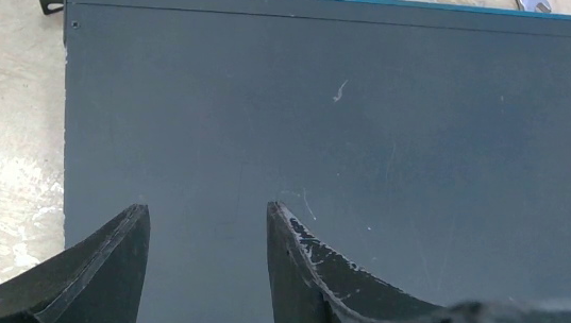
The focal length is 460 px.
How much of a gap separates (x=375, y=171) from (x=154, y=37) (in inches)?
7.02

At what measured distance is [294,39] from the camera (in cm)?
32.2

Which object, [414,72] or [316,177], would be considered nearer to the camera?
[316,177]

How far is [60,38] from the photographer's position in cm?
30.3

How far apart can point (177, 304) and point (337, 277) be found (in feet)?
0.69

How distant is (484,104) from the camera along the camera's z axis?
1.229 ft

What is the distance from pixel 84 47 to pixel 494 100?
31.1cm

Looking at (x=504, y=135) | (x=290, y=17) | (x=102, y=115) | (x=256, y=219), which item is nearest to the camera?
(x=102, y=115)

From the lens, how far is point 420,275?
1.105 feet

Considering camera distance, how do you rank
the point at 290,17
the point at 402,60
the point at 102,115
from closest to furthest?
the point at 102,115
the point at 290,17
the point at 402,60

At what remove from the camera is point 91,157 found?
26.4cm

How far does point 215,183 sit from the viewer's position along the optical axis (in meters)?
0.29

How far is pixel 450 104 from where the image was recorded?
14.30 inches

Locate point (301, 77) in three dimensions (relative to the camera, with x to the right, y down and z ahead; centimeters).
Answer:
(1.0, -5.9, 32.1)

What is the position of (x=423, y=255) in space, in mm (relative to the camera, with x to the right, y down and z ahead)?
(96, 66, 340)

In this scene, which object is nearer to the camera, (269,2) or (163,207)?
(163,207)

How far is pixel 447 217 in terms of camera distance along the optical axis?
1.150 ft

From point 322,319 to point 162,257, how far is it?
0.23 metres

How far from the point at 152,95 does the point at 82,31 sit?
0.06m

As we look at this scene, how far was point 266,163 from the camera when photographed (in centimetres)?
30.5

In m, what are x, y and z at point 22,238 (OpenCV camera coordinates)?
(-0.172, 0.051, 0.283)

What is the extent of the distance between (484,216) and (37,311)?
352 mm

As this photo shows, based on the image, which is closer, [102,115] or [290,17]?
[102,115]
